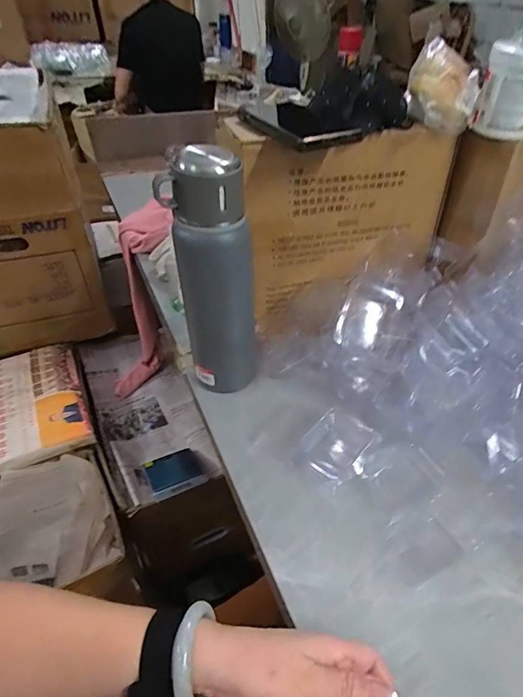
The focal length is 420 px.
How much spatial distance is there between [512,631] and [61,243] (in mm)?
1062

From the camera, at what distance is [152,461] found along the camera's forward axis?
917 millimetres

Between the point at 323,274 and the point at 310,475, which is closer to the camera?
the point at 310,475

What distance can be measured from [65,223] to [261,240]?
0.61 metres

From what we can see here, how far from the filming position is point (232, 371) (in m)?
0.56

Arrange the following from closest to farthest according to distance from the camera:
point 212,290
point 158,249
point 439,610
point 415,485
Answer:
point 439,610, point 415,485, point 212,290, point 158,249

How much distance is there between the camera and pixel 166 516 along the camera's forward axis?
0.85m

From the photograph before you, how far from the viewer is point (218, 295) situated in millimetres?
497

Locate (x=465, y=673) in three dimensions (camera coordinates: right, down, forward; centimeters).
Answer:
(16.5, 26.2, 30.0)

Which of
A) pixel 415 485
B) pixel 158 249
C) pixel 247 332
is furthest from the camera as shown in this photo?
pixel 158 249

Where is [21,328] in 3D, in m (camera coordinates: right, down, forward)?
(-0.586, -0.044, 1.106)

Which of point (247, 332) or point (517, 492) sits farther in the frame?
point (247, 332)

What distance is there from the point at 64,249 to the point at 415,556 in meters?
0.97

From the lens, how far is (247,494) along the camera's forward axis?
44.5cm

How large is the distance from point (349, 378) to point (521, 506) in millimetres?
235

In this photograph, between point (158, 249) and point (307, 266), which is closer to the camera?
point (307, 266)

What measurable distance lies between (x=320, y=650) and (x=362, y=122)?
1.705ft

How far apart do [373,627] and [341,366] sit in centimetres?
29.1

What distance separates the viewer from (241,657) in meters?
0.26

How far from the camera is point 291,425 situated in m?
0.51

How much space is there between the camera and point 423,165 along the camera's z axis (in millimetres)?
553

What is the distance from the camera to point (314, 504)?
42.9cm

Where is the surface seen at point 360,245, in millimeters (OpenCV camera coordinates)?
(140, -141, 601)
